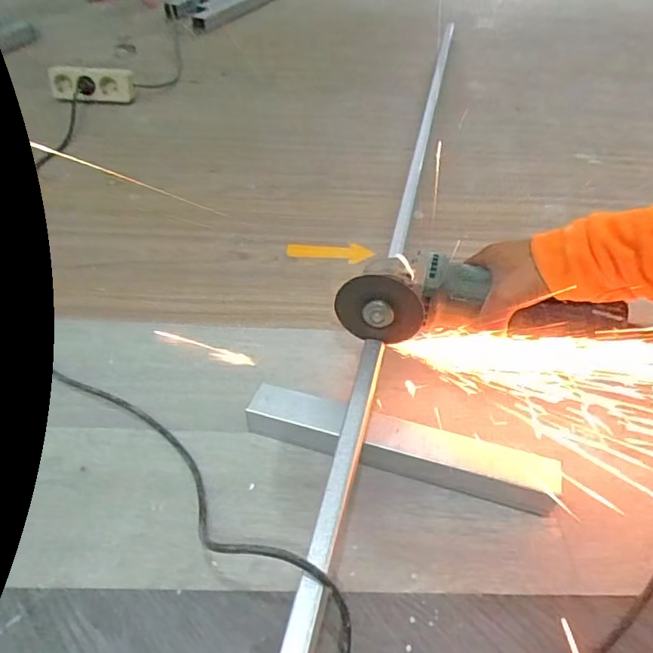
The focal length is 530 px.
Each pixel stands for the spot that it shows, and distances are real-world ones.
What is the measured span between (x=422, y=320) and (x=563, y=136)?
31.62 inches

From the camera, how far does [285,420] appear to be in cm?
50.7

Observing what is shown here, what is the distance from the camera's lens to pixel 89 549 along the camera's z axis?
1.468ft

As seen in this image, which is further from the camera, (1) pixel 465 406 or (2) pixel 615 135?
(2) pixel 615 135

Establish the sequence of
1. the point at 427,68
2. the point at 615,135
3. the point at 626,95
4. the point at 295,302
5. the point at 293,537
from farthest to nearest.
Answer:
the point at 427,68 → the point at 626,95 → the point at 615,135 → the point at 295,302 → the point at 293,537

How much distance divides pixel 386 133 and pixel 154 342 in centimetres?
68.2

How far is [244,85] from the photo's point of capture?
116.9cm

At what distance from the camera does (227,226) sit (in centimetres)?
78.6

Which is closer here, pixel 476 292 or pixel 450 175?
pixel 476 292

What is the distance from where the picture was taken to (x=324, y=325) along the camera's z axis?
0.658m

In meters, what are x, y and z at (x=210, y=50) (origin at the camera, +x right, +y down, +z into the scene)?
(-0.287, -0.681, 1.300)

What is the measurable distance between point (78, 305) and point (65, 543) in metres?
0.300

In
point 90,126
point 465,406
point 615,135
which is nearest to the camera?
point 465,406

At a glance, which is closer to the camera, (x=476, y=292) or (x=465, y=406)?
(x=476, y=292)

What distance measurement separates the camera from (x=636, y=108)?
48.59 inches

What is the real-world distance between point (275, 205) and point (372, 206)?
15.7 centimetres

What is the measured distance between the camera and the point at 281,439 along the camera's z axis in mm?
533

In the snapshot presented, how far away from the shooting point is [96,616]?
1.346 ft

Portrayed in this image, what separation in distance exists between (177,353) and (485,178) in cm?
63.6

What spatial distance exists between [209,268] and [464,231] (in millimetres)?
395

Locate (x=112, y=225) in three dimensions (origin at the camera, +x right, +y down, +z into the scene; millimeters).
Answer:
(-315, -148, 776)

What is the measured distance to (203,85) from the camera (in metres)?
1.156

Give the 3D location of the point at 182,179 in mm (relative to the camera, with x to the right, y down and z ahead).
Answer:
(-245, -250, 893)
